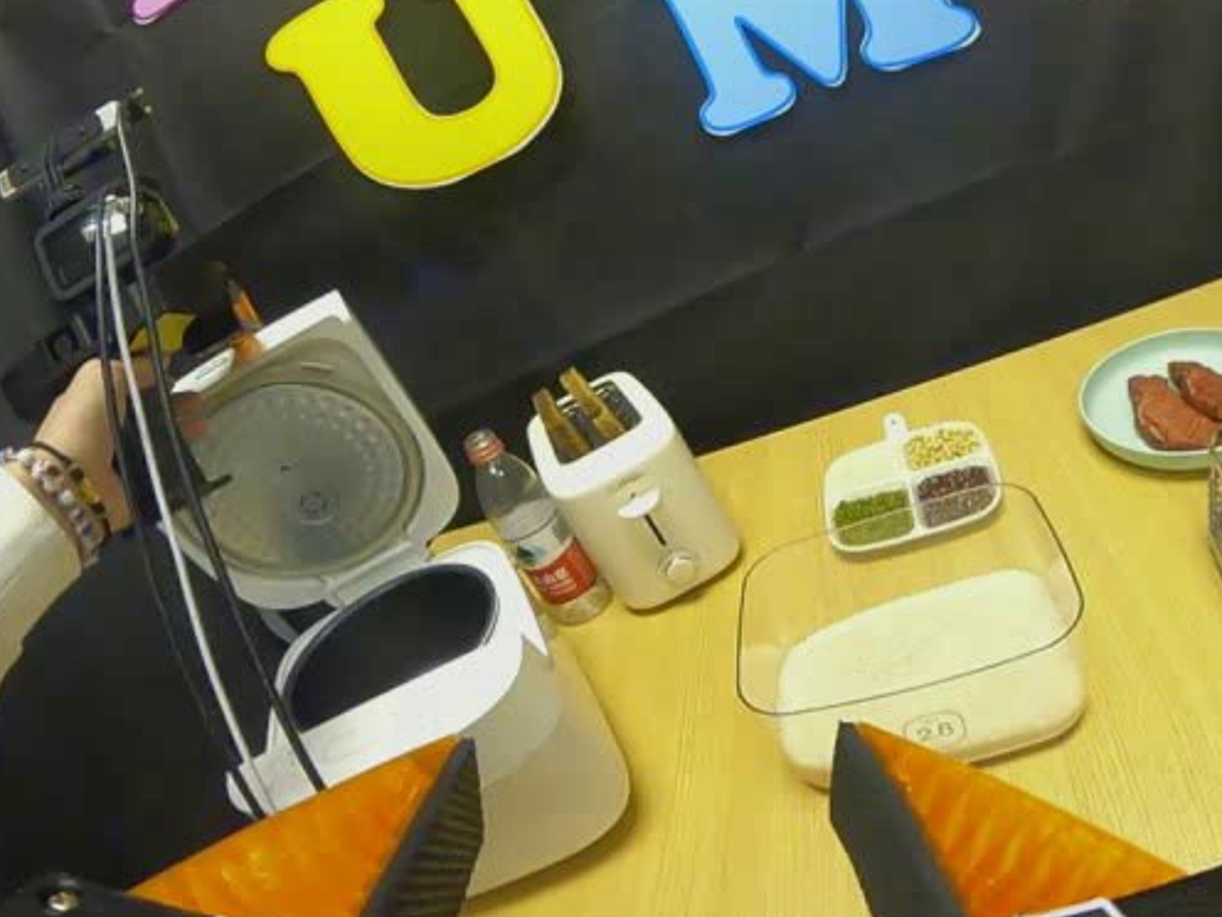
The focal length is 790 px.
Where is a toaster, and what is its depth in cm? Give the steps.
Location: (641, 506)
Opposite edges: (571, 527), (691, 455)
Span in the image = sqrt((691 - 571)^2 + (527 - 455)^2) = 140 px
Real span ≈ 12.3 cm
Distance = focal length * real span / span in the image = 790 * 12.3 / 140 = 69.4 cm
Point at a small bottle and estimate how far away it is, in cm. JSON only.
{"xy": [521, 513], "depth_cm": 67.8}
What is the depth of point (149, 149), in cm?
81.4
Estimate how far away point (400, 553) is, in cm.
63.3
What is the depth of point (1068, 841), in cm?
8.9
